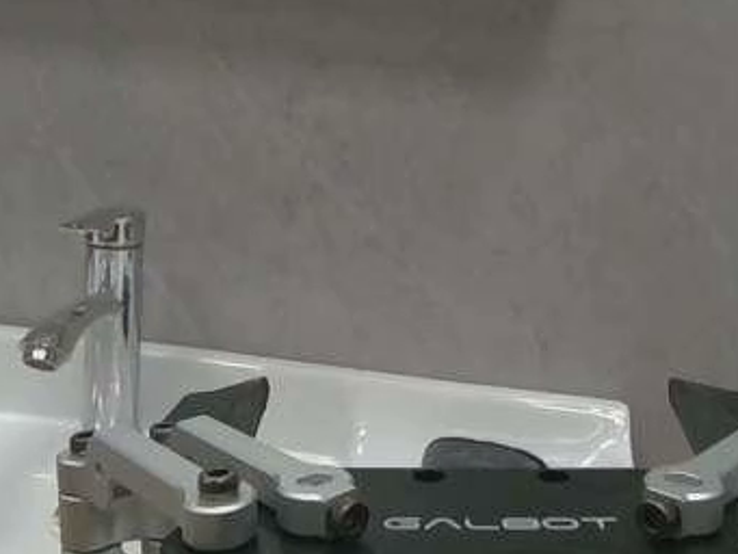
<question>Compute the depth of point (x=466, y=358) in camera coordinates. I need it in mm. Roughly is fine. Tell me briefly.</question>
<answer>Looks like 707 mm.</answer>
<question>Tell me the distance between the camera and point (x=555, y=152). I need it in mm. Roughly is fine. Tell me briefly.</question>
<answer>About 666 mm from the camera.</answer>
<question>1700 mm: is point (x=20, y=126) farther than that from the camera? (Y/N)</question>
<answer>N.</answer>
<question>how far point (x=466, y=358) from point (x=1, y=466)
I need it in mm. Roughly is fine. Answer in a sentence.</question>
<answer>It comes to 364 mm.</answer>
